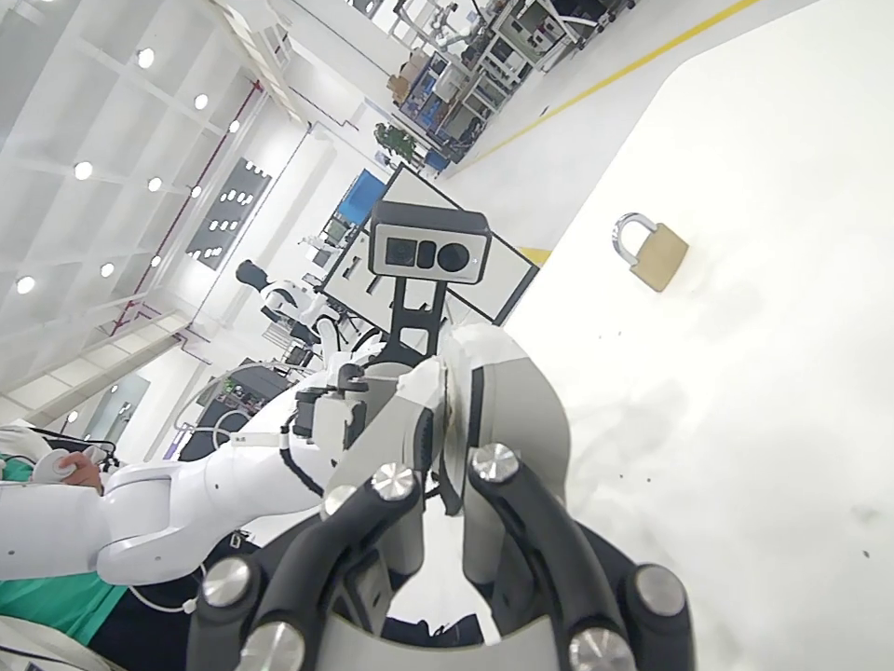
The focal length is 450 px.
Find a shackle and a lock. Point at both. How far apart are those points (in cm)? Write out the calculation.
Shackle: at (622, 221), depth ≈ 35.9 cm
Lock: at (657, 260), depth ≈ 36.1 cm
Offset across the image ≈ 4.2 cm
Depth offset = 36.1 − 35.9 = 0.2 cm
Distance = √(offset across the image² + depth offset²) = √(4.2² + 0.2²) = 4.2 cm
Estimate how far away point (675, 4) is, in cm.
288.3
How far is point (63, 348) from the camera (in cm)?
544.2
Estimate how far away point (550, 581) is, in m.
0.068
